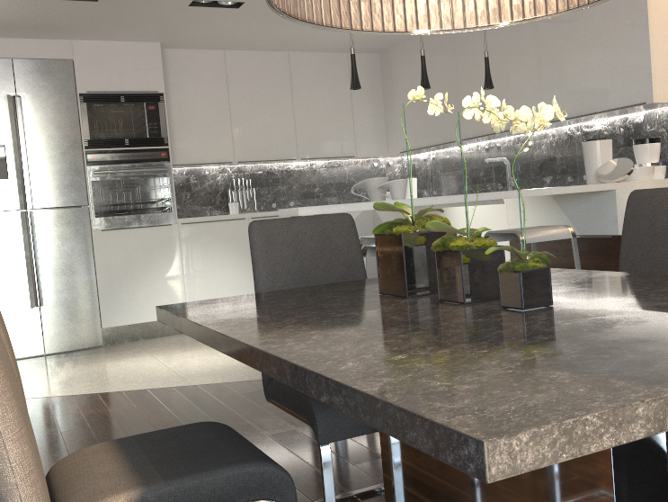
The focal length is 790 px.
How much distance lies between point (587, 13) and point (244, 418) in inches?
134

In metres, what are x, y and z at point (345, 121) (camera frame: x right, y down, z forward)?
(0.12, -1.28, 7.85)

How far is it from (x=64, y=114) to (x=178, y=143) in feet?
3.24

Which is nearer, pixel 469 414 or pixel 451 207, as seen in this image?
pixel 469 414

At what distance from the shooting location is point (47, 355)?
21.6 feet

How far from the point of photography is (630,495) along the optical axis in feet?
4.07

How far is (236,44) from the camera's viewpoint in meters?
7.18

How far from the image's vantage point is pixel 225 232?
7.15 metres

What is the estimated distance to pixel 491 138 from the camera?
22.0ft

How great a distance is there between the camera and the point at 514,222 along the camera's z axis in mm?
5517

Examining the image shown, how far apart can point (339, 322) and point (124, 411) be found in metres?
3.10

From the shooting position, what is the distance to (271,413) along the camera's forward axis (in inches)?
156

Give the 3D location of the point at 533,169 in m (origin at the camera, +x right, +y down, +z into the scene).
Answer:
(1.63, -0.67, 6.34)

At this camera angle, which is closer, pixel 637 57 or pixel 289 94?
pixel 637 57

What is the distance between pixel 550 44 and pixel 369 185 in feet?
6.74

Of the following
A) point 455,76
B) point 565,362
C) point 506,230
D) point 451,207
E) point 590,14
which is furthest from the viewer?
point 455,76

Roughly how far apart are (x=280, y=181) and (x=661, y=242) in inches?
232

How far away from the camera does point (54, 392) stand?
506cm

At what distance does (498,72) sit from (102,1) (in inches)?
114

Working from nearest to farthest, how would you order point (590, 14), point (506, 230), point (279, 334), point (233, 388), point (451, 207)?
point (279, 334) → point (506, 230) → point (233, 388) → point (590, 14) → point (451, 207)

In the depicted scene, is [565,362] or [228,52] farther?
[228,52]

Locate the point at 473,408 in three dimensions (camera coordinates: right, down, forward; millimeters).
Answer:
(147, 167, 825)

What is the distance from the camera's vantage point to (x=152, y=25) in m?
6.32
